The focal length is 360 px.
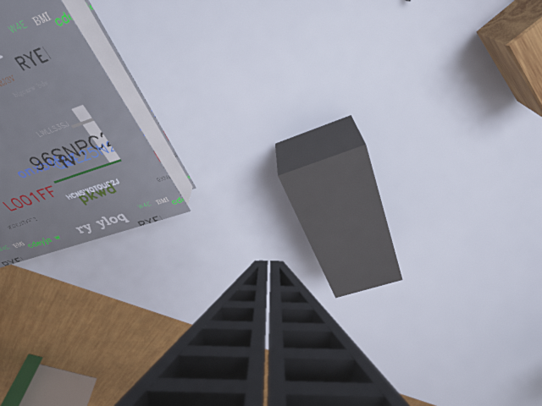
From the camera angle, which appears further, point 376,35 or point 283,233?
point 283,233

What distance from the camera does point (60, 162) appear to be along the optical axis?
0.198 meters

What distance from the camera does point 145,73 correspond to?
19.5cm

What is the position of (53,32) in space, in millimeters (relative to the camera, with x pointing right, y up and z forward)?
(-96, 76, 158)

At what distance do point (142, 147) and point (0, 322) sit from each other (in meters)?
1.881

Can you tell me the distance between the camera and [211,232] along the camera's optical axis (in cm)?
26.8

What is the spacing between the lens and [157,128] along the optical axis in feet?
0.698

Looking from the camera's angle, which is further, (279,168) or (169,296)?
(169,296)

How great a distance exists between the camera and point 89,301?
4.974ft

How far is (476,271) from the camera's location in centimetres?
30.4

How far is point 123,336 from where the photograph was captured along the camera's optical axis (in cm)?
167.8

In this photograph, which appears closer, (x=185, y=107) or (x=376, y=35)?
(x=376, y=35)

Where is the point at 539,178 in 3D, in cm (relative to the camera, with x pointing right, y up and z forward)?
(18.6, 1.7, 24.7)

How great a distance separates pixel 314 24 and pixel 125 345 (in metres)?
1.875

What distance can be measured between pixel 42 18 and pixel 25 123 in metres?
0.056

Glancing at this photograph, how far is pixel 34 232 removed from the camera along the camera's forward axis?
0.228 metres

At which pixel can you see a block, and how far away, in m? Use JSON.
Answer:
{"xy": [339, 205], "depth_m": 0.209}

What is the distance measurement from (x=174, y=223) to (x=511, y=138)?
9.19 inches
